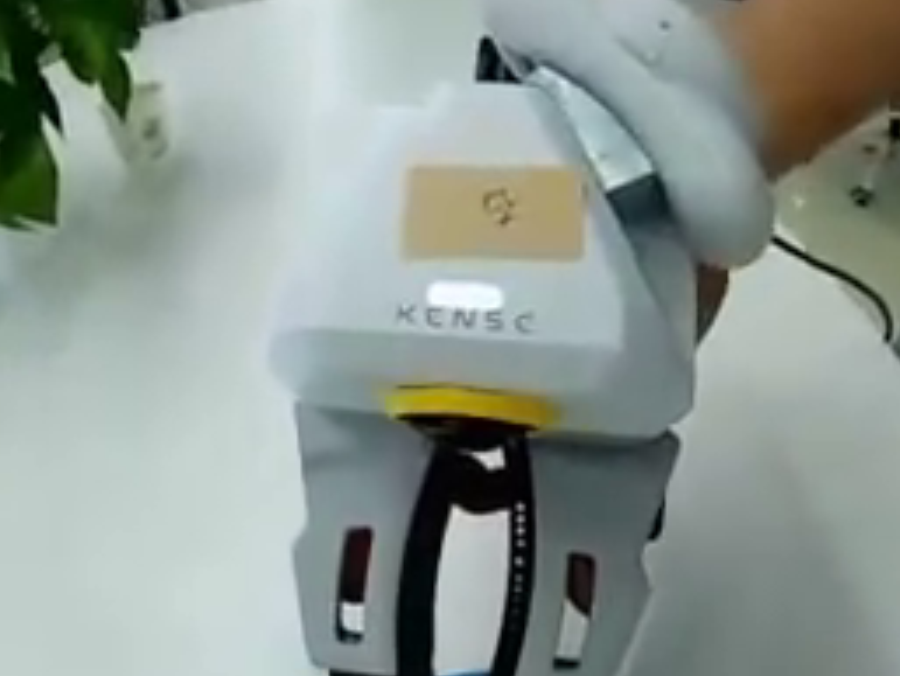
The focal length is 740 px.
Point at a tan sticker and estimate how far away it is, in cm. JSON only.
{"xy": [464, 211], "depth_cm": 10.0}
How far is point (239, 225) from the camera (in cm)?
55.3
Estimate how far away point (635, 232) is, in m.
0.11
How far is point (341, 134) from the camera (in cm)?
67.4
